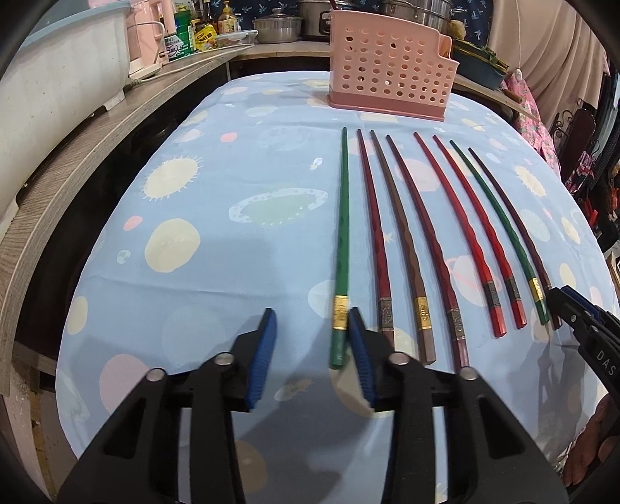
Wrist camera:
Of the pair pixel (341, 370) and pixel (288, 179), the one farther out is pixel (288, 179).
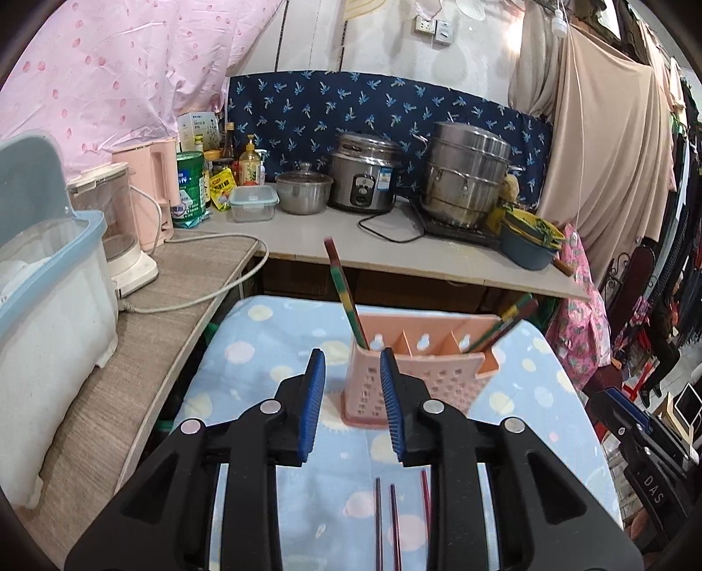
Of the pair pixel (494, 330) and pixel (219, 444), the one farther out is pixel (494, 330).
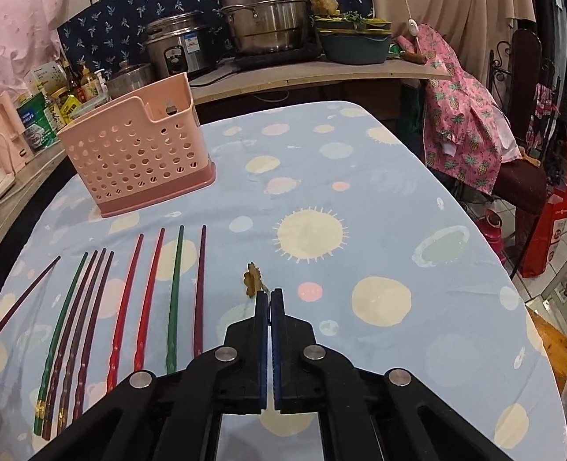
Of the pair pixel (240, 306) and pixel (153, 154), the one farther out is pixel (153, 154).
